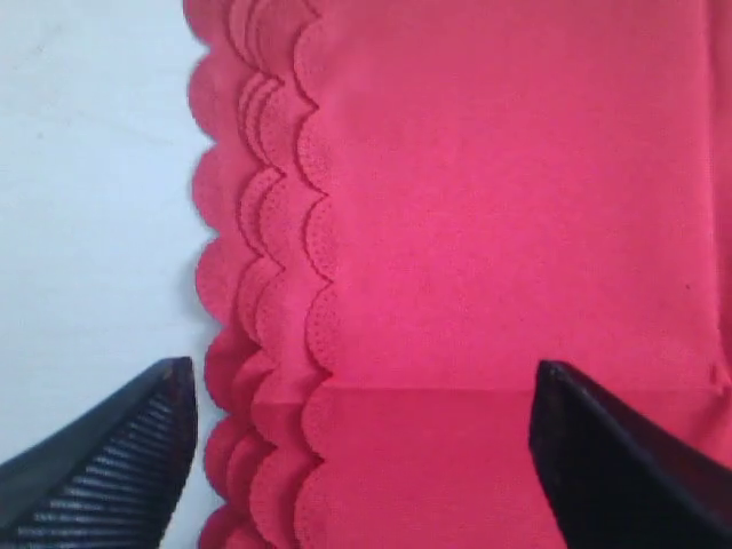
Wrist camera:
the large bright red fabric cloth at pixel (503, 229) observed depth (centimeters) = 23.1
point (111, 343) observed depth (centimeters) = 21.9
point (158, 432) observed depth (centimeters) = 9.8
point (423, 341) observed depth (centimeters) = 22.7
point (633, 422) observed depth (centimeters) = 9.0
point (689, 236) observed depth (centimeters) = 23.7
